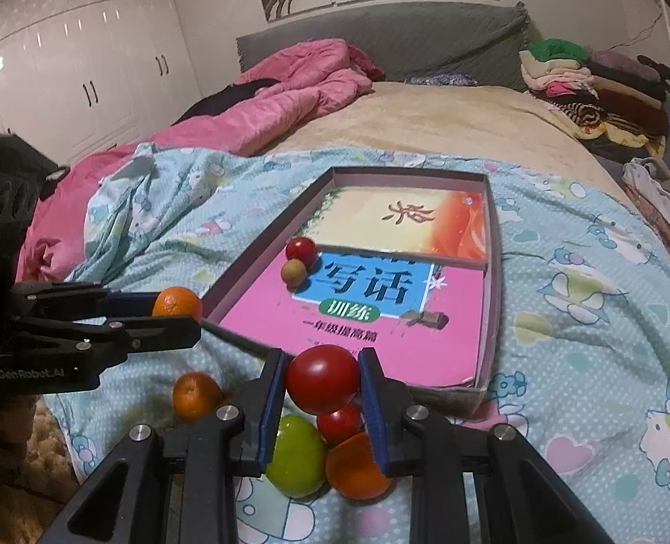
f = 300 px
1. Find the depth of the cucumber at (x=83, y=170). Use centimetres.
Can't see any cucumber
2. Calculate the distance from the surface at (x=134, y=230) to the surface at (x=86, y=404). Use centimetres.
28.3
